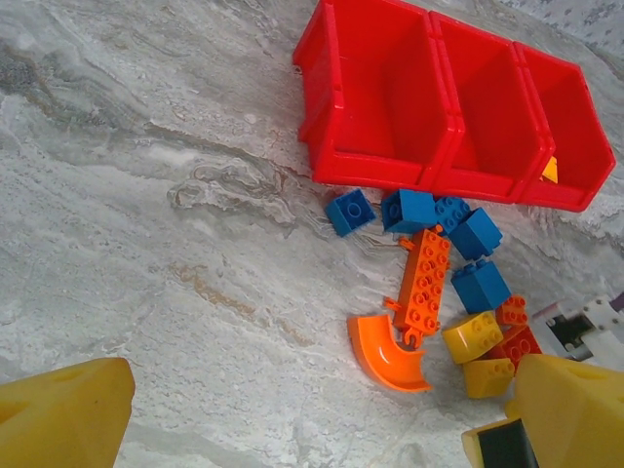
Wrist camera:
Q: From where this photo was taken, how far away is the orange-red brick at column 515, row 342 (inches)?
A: The camera is 14.4 inches from the orange-red brick at column 515, row 342.
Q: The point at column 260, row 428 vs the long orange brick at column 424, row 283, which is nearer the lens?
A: It looks like the point at column 260, row 428 is nearer.
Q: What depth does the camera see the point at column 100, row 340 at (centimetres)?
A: Maybe 24.7 centimetres.
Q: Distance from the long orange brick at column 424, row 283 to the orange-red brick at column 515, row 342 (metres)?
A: About 0.114 metres apart.
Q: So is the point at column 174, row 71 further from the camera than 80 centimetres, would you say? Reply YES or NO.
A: NO
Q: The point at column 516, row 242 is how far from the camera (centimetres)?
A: Around 44.1 centimetres.
